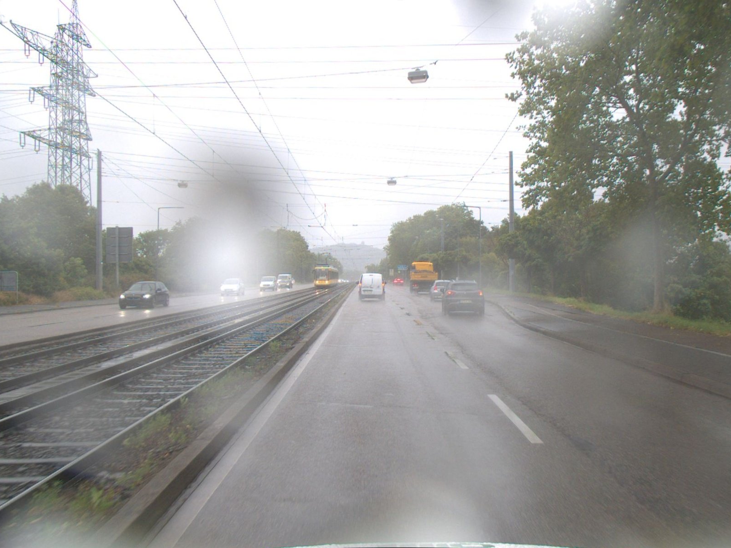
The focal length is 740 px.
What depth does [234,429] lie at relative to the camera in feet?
24.1

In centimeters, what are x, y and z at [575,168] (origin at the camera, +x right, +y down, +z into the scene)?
(657, -314, 2277)

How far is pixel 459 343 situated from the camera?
1942 cm

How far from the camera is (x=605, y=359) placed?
14906 mm

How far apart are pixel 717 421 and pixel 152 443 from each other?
6.16 metres

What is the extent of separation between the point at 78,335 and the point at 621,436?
63.0 ft

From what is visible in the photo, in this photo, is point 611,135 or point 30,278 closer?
point 611,135

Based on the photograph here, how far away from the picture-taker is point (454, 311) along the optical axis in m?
30.1

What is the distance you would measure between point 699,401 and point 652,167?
1715cm

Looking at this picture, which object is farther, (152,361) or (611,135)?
(611,135)

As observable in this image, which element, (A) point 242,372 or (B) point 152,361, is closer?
(A) point 242,372

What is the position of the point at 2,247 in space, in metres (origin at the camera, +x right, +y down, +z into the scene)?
(-23.65, -1.64, 49.11)

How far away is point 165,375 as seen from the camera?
13.9 meters

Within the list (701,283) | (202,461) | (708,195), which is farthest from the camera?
(701,283)

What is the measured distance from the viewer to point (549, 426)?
8.00 m

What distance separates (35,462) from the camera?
23.9 feet

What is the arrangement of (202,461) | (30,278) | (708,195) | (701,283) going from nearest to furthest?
1. (202,461)
2. (708,195)
3. (701,283)
4. (30,278)

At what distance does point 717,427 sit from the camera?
25.6 feet

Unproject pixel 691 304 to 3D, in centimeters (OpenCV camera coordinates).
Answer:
(1909, 170, 4243)

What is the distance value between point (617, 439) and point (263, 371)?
7395mm

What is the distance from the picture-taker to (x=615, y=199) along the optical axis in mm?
25518

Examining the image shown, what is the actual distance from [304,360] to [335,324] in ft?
42.4

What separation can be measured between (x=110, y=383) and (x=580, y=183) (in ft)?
49.6
